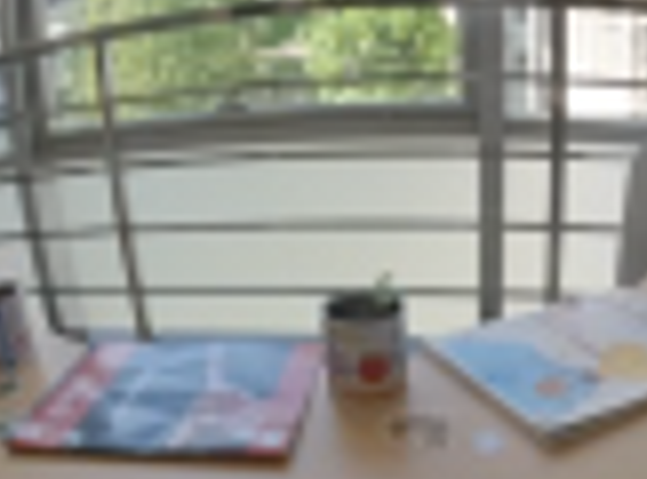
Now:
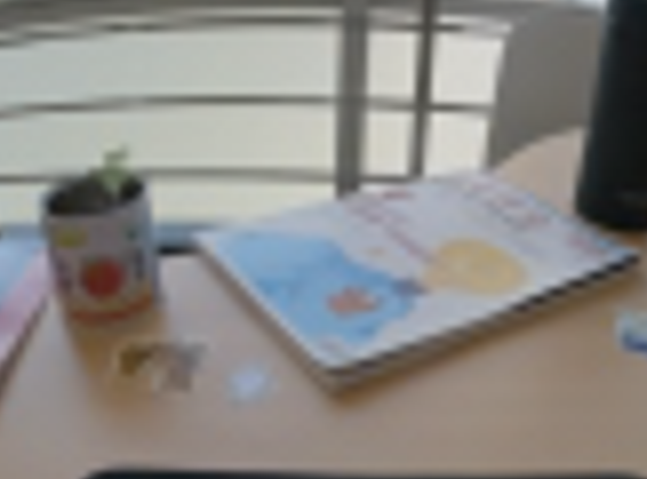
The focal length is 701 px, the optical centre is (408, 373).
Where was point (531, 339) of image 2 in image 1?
out of view
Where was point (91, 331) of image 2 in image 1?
[360, 406]
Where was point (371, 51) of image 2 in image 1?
[507, 178]
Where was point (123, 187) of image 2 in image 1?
[390, 302]
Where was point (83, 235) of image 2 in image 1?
[361, 336]
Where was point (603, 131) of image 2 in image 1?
out of view
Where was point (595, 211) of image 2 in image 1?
out of view
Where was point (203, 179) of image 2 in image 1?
hidden
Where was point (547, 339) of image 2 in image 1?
out of view
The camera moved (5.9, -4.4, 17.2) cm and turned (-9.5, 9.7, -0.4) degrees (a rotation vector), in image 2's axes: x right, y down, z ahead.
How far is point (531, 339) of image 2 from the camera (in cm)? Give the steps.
Same point in image 1: out of view, so can't triangulate
Depth by eye ≈ 44.9 cm
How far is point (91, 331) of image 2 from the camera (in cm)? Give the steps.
Same point in image 1: (360, 406)
Lens distortion: too large to triangulate
Depth by eye ≈ 42.5 cm
